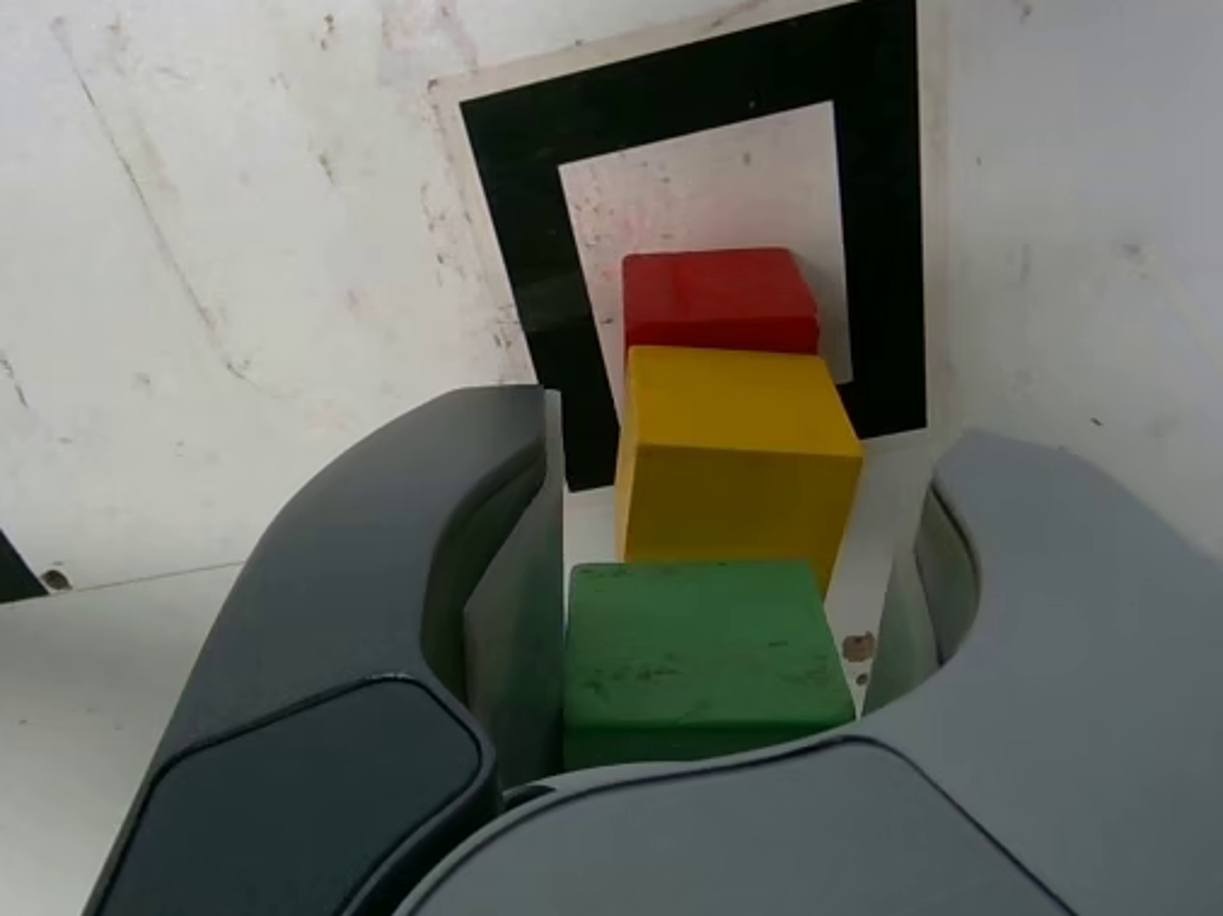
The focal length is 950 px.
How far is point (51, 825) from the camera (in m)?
0.373
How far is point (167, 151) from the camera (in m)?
0.216
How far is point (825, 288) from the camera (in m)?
0.228
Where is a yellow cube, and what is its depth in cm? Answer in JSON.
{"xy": [735, 462], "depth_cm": 16.5}
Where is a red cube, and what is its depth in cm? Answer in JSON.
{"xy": [723, 303], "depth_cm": 20.0}
